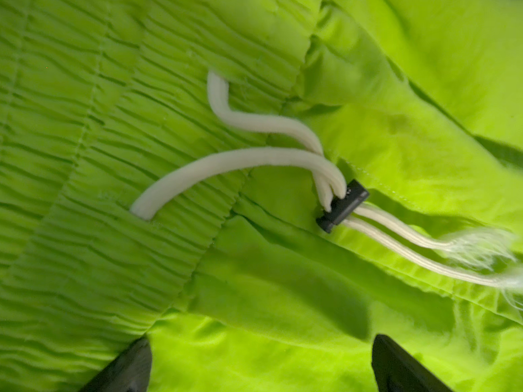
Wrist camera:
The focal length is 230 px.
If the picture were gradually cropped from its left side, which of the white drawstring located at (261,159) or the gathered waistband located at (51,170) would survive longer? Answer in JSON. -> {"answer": "the white drawstring"}
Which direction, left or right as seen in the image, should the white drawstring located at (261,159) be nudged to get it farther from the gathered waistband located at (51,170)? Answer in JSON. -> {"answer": "right"}
